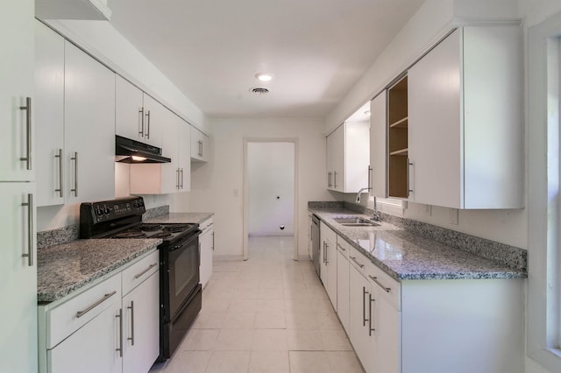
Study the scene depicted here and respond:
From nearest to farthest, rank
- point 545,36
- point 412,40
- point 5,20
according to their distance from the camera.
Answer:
point 5,20 → point 545,36 → point 412,40

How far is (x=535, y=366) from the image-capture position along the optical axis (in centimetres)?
123

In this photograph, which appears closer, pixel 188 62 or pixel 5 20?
pixel 5 20

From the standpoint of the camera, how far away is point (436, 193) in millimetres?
1506

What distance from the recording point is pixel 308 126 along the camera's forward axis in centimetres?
459

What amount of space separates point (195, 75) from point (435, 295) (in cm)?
274

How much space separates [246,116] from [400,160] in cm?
286

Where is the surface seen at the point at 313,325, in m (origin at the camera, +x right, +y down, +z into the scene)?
(0.31, 1.30, 2.49)

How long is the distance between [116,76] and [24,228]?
1.37 m

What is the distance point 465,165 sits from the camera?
1329mm

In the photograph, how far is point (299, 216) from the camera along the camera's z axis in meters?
4.60

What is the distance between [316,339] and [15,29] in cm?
258

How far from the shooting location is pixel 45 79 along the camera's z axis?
1.30 metres

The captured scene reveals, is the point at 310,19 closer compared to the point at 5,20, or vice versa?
the point at 5,20

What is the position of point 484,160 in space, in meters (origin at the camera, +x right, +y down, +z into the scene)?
(1.02, -0.13, 1.33)

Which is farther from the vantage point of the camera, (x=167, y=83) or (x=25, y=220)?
(x=167, y=83)

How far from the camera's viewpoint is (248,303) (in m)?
2.94

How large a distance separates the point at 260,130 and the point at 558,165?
12.6ft

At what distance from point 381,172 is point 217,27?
166 cm

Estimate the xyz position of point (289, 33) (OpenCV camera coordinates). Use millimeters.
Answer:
(67, -1121, 1957)

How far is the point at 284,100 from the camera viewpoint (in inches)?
140

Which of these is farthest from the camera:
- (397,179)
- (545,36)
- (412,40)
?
(397,179)

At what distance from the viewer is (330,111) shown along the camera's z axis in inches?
163
